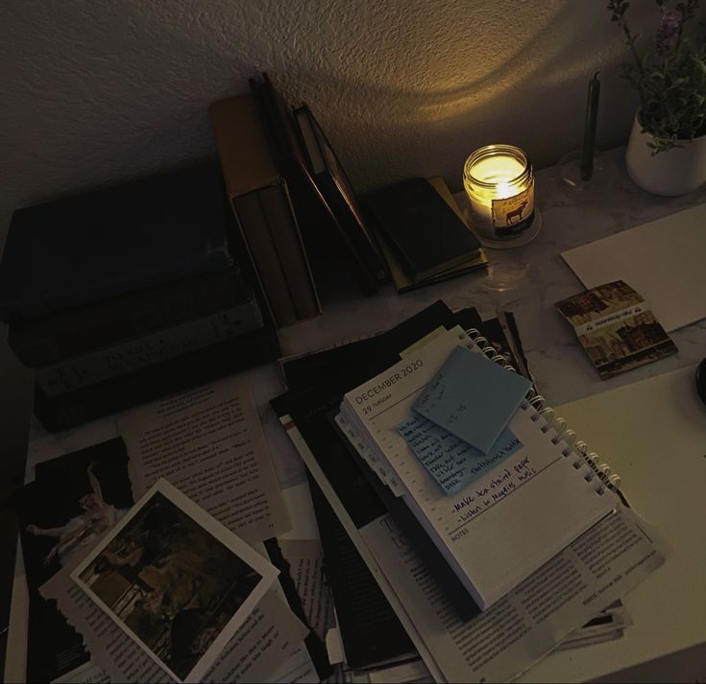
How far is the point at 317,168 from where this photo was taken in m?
0.82

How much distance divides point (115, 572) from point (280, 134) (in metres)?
0.52

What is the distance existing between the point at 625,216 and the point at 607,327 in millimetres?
213

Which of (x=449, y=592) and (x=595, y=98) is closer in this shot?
(x=449, y=592)

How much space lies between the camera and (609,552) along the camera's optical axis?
713 mm

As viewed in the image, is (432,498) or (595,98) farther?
(595,98)

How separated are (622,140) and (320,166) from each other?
547 millimetres

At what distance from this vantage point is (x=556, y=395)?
2.76 feet

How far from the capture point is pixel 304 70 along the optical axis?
2.92 feet

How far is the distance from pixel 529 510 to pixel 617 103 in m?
0.65

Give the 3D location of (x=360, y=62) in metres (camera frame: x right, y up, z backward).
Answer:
(0.01, 0.36, -0.90)

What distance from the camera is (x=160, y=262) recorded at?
81cm

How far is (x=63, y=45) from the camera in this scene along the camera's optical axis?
80 centimetres

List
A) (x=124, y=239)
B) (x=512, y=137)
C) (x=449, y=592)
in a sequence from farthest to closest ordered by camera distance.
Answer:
(x=512, y=137)
(x=124, y=239)
(x=449, y=592)

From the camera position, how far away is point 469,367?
814 millimetres

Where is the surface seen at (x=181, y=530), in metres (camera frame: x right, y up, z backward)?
(-0.19, -0.21, -0.79)

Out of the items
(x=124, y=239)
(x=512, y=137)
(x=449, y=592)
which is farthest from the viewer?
(x=512, y=137)

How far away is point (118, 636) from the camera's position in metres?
0.73

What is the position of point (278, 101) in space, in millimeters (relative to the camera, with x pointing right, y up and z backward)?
(-89, 287, -845)

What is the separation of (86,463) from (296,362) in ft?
0.92

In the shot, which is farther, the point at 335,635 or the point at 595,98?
the point at 595,98

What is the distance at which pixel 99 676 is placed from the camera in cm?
71

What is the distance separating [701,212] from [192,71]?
70 centimetres
